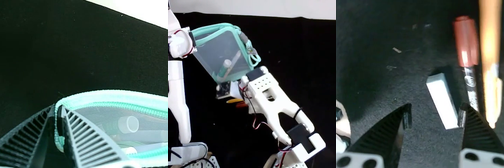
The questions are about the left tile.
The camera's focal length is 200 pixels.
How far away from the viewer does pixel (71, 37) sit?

29.7 centimeters

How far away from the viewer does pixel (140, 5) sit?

32.0 centimeters

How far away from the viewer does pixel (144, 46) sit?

30.7 centimeters

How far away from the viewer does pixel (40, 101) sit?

27.5 centimeters

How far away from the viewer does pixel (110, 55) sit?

29.9 centimeters

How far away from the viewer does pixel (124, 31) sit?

30.8 centimeters

